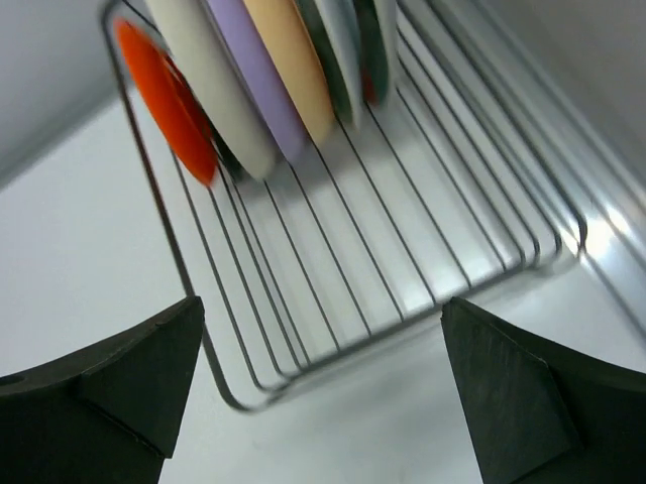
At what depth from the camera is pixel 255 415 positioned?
37.2cm

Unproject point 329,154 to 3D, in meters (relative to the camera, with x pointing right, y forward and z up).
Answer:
(-0.001, 0.388, 0.090)

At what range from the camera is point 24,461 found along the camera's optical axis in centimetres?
6.1

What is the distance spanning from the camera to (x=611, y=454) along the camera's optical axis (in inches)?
2.47

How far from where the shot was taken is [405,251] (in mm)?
348

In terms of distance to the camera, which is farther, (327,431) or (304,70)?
(327,431)

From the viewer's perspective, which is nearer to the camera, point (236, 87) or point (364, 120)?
point (236, 87)

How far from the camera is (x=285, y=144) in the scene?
301 mm

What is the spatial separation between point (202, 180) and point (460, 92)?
9.80 inches

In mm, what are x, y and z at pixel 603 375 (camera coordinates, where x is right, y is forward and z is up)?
(51, 74, -24)

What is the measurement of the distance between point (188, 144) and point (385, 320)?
22.1 centimetres

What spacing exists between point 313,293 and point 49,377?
0.296 metres

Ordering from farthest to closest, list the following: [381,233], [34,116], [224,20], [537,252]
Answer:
[34,116]
[381,233]
[537,252]
[224,20]

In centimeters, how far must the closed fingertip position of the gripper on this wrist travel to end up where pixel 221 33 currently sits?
18.5

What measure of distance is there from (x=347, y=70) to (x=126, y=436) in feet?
0.751

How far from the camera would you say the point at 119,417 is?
8.8cm

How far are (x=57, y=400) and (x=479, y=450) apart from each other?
0.107 meters

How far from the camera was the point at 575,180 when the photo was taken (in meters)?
0.319

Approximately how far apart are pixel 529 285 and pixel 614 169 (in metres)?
0.114

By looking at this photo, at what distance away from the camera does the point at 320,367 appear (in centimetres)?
35.9

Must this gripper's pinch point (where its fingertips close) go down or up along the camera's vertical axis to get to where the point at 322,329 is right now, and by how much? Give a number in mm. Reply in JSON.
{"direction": "down", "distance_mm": 54}

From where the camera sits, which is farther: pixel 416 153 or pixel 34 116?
pixel 34 116

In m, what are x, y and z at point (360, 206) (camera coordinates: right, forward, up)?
(0.028, 0.368, 0.038)

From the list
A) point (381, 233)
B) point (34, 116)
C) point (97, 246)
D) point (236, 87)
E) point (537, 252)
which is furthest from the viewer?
point (34, 116)

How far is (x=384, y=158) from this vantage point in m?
0.370

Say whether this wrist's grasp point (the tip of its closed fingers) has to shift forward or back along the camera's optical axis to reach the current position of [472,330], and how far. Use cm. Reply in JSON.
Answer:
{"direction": "back", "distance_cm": 3.0}

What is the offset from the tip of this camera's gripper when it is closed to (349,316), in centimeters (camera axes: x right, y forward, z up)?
(2.0, 20.7, -4.0)
